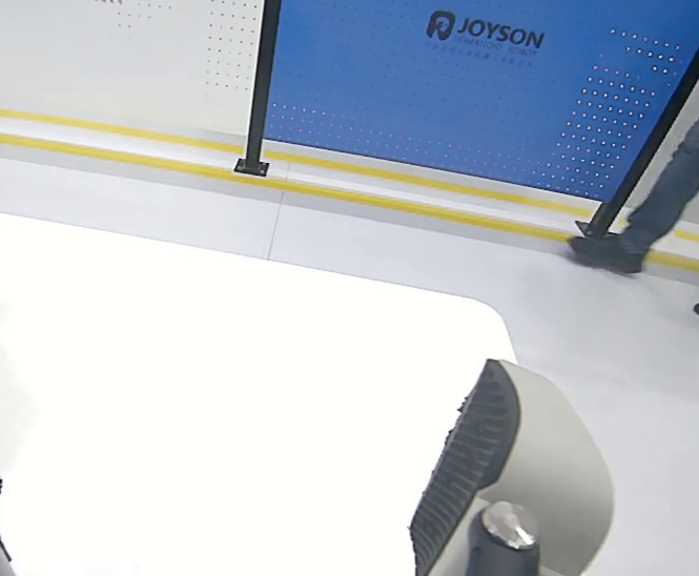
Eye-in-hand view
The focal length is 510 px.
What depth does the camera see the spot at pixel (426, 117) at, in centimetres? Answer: 218.9 centimetres.
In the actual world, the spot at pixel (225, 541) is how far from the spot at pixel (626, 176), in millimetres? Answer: 2436 millimetres.
